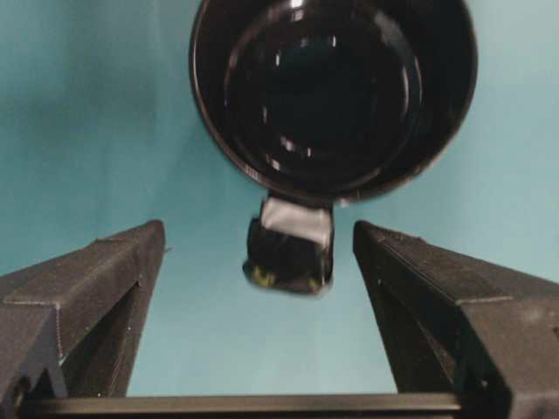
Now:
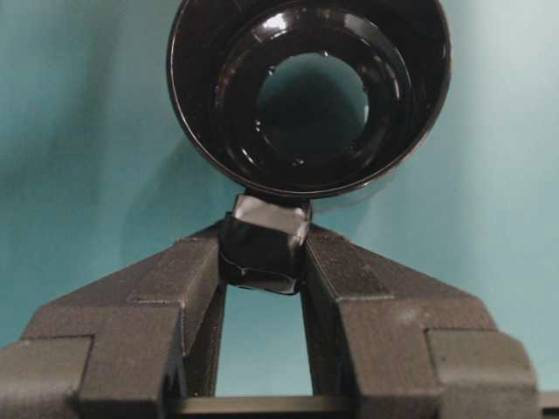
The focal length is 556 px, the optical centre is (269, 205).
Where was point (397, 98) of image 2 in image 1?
moved
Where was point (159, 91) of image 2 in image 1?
out of view
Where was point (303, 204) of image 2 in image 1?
moved
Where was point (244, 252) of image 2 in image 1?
moved
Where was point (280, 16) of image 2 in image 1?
out of view
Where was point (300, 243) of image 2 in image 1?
moved
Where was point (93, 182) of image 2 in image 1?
out of view
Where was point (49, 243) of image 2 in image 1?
out of view
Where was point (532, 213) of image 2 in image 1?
out of view
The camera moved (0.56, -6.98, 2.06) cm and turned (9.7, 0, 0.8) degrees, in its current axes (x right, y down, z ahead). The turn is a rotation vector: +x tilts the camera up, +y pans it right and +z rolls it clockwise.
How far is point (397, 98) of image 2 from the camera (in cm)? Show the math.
Match in image 1: it moved, so can't triangulate
Estimated depth ≈ 15.7 cm
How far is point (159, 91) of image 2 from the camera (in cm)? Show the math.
Match in image 1: out of view, so can't triangulate
Estimated depth ≈ 20.4 cm
